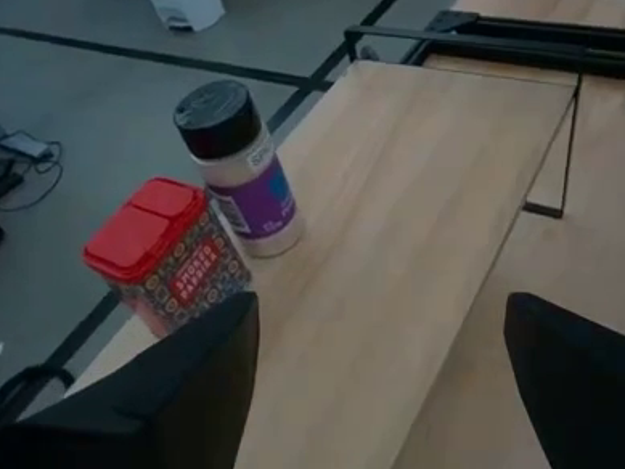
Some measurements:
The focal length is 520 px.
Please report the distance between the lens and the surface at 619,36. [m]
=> Looks like 0.627 m.
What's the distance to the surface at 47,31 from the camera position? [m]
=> I'd say 3.400 m.
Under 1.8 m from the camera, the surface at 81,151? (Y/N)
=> N
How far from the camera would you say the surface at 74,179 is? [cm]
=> The depth is 221.9 cm.
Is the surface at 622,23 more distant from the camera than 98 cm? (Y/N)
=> N
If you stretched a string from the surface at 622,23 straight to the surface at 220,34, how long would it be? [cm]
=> ~243.4 cm
